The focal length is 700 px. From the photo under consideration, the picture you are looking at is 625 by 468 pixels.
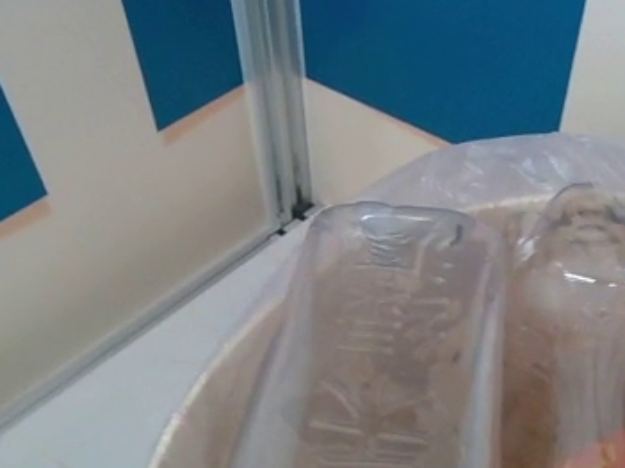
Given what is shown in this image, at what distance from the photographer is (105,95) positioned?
1.796 ft

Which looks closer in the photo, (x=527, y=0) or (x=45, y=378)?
(x=527, y=0)

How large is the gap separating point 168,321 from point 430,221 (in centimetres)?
41.7

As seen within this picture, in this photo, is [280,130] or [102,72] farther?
[280,130]

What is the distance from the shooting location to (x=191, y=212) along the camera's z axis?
0.671 m

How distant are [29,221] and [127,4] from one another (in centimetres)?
18.2

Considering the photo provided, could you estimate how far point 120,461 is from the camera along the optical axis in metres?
0.509

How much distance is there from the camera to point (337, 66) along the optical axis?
611 millimetres

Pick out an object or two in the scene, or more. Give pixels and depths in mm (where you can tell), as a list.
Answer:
- clear liner bag (584, 159)
- clear bottle (373, 387)
- bin (189, 411): 189 mm

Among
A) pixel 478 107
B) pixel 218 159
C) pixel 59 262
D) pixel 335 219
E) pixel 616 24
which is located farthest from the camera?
pixel 218 159

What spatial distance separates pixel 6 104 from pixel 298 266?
0.358m

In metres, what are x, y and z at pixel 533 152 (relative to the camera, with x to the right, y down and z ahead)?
(0.075, -0.028, 0.243)

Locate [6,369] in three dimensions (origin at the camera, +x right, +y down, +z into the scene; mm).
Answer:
(-264, 117, 588)

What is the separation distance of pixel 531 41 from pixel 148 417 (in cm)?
38.7

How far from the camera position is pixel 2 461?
20.31 inches

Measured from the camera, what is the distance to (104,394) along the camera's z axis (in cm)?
55.7

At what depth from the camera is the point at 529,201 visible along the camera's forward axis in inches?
9.47

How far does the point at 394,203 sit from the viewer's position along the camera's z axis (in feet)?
0.781
